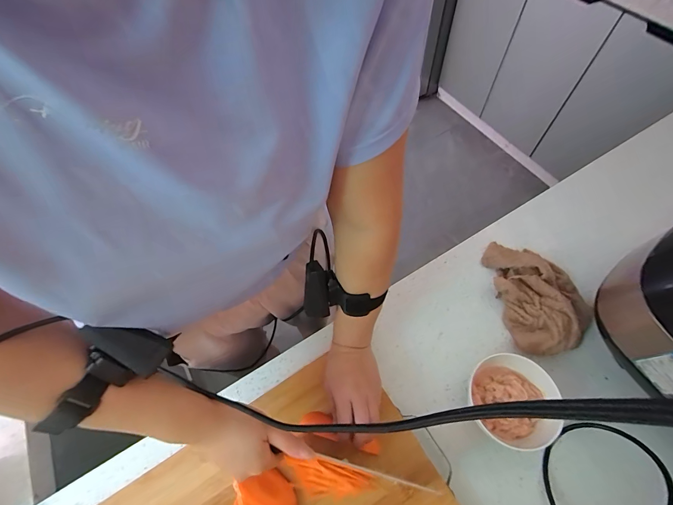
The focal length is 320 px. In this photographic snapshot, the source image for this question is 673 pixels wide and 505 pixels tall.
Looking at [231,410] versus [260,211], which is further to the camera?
[231,410]

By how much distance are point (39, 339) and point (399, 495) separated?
0.426m

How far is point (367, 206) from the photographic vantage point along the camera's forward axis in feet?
0.957

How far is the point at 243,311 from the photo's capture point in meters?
0.392

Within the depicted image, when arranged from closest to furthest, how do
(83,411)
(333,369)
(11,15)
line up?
(11,15) → (83,411) → (333,369)

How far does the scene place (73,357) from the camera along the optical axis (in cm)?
27.2

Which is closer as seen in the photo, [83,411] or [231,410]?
[83,411]

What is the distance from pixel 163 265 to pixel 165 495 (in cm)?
37.7

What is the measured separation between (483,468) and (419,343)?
182mm

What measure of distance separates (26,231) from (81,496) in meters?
0.492

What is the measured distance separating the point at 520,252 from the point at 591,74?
1343 millimetres

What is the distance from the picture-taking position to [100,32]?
132 mm

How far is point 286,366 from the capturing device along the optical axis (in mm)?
513

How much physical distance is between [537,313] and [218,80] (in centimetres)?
54.1

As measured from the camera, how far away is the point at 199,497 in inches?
16.42

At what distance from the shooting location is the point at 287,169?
22.1cm

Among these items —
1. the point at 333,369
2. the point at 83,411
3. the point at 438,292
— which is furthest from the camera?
the point at 438,292

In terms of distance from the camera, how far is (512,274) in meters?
0.552

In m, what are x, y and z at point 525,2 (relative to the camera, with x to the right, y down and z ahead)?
(0.824, -1.093, 1.383)

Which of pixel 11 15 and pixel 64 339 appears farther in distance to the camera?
pixel 64 339

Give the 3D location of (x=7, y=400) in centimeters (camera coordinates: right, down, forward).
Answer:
(-24.9, 11.2, 23.9)

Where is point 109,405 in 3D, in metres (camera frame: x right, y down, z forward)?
(-0.200, 0.134, 0.279)

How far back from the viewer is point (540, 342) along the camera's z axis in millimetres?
476
